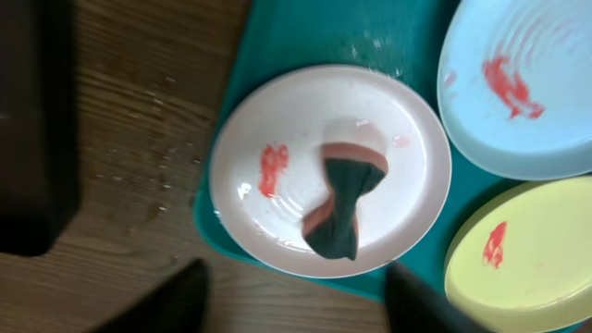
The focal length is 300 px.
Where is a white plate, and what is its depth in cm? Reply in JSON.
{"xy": [319, 106], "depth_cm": 22.5}
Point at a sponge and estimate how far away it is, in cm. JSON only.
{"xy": [356, 166], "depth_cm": 21.9}
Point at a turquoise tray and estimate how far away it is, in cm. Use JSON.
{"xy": [381, 35], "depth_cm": 20.8}
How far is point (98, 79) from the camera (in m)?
0.222
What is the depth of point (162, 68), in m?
0.220
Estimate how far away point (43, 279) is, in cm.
30.9
